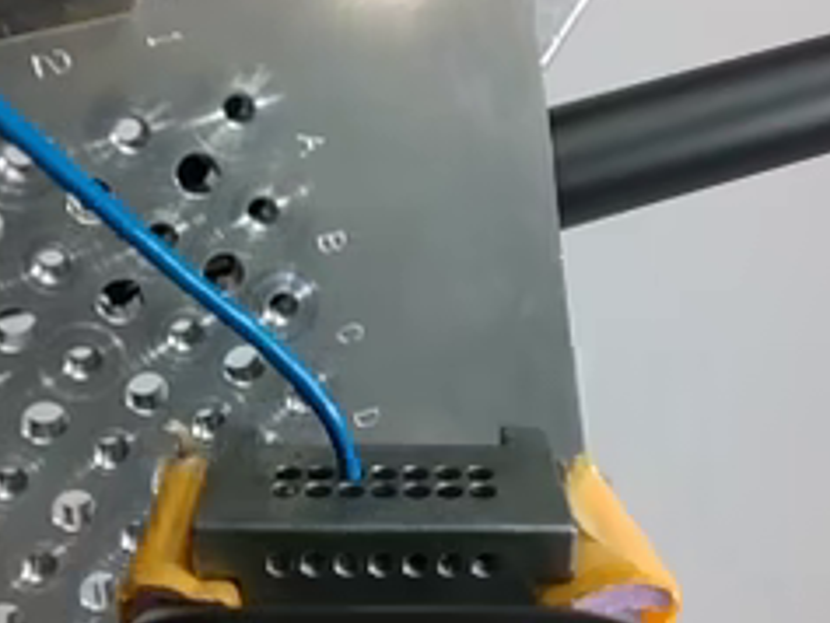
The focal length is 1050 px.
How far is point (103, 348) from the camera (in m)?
0.203
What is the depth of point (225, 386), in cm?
21.3
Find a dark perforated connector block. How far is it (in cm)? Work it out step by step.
Position in the image: (446, 533)
Edge pixels: (197, 518), (569, 518)
Span in the image = 569 - 197 = 372 px
True span ≈ 3.9 cm
Distance from the camera = focal length * true span / span in the image = 1050 * 3.9 / 372 = 11.0 cm
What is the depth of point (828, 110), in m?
0.265
